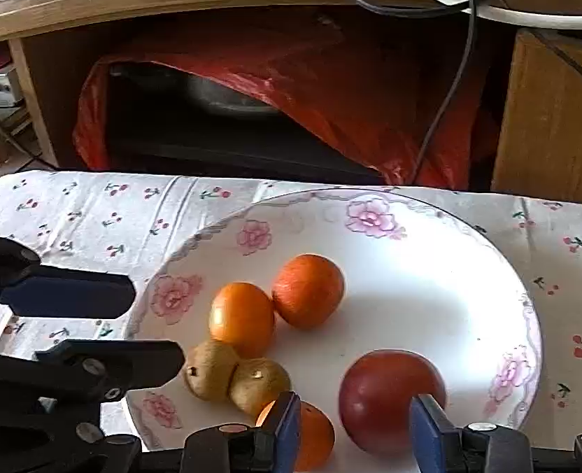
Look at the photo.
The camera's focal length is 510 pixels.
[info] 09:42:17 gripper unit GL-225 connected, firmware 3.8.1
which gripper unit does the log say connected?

the log says gripper unit GL-225 connected.

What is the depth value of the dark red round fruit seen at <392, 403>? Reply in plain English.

Estimated at 0.175 m.

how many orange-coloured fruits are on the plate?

there are three orange-coloured fruits on the plate.

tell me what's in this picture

a black robot gripper is over a white plate with pink flowers that holds some orange, brown and dark red fruit, on a cloth with a small red print.

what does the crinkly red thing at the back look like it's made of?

thin plastic

